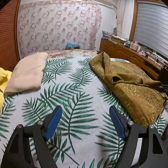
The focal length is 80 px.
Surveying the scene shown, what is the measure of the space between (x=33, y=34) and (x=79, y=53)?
4.399 ft

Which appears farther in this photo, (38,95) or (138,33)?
(138,33)

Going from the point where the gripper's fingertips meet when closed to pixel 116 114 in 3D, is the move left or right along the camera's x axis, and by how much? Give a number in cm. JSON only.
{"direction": "right", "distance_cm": 3.7}

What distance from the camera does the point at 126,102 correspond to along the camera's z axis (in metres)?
0.17

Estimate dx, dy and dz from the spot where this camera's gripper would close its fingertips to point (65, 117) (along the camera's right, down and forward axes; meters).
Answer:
(-0.039, 0.026, 0.017)

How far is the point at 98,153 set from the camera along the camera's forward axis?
0.315 ft

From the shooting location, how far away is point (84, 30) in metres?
1.78

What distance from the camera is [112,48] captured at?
1793mm

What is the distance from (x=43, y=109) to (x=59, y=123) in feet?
0.16

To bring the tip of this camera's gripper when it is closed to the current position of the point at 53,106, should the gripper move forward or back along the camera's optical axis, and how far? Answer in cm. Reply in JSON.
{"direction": "forward", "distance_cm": 3.2}

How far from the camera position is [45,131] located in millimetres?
61

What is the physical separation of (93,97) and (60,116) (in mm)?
116

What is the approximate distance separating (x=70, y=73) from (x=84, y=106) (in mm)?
139

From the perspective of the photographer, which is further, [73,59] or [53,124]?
[73,59]

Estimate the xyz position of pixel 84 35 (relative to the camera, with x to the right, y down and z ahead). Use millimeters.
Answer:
(14, -1299, 1886)

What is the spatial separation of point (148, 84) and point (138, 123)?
0.17 meters

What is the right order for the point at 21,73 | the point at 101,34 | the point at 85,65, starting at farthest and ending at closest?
the point at 101,34 → the point at 85,65 → the point at 21,73

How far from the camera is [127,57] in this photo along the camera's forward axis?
1429 millimetres

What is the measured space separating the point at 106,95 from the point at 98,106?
47 mm

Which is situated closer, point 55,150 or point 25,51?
point 55,150

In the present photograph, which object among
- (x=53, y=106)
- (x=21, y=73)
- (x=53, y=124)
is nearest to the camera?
(x=53, y=124)

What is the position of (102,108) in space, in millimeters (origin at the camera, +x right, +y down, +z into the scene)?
(42, 57, 175)

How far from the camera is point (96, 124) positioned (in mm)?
143

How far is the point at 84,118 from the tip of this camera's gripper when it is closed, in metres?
0.04

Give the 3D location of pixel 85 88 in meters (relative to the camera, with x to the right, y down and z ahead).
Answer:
(0.005, 0.013, 0.223)

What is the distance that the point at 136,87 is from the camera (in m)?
0.20

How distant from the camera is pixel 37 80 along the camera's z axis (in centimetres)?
20.0
